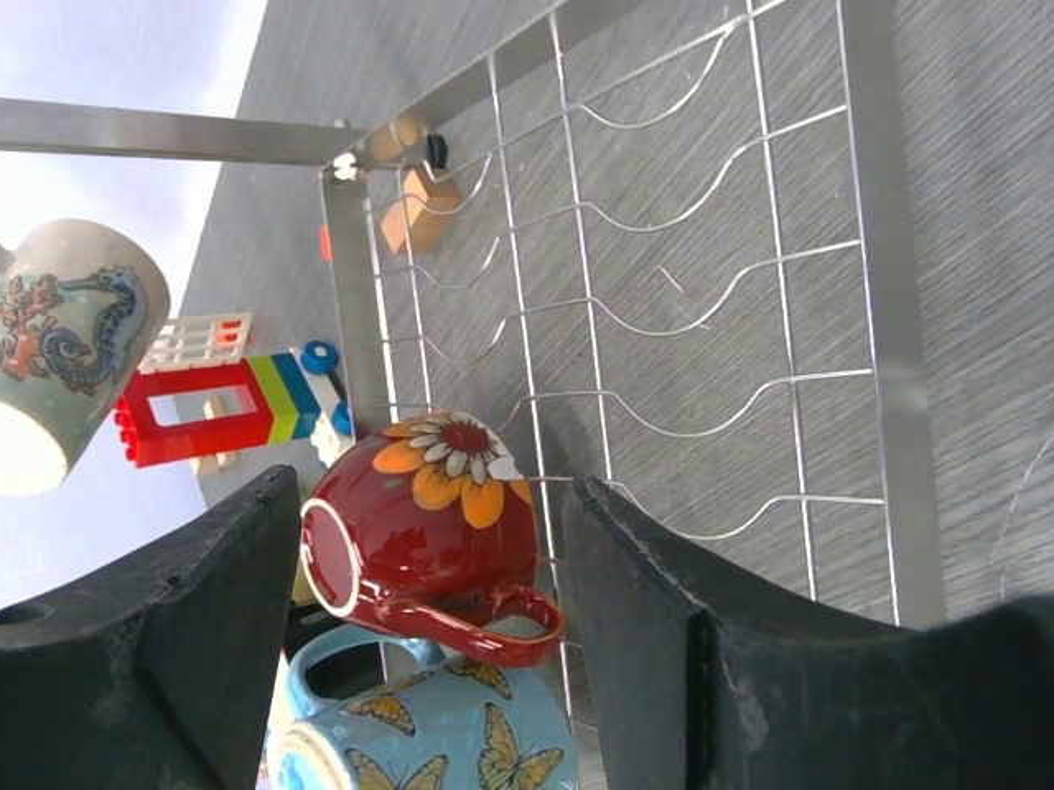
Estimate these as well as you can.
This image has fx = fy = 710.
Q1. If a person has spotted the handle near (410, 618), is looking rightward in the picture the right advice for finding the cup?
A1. no

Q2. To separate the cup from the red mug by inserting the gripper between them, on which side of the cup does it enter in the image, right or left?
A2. right

